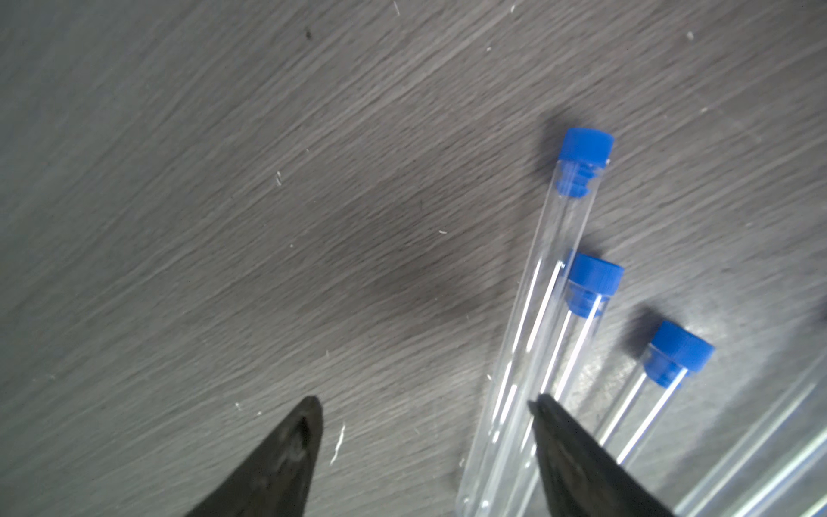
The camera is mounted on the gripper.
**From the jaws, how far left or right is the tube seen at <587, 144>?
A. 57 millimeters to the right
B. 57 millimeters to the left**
A

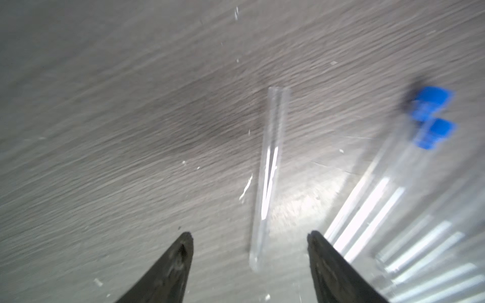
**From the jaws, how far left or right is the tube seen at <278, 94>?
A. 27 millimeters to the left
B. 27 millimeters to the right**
B

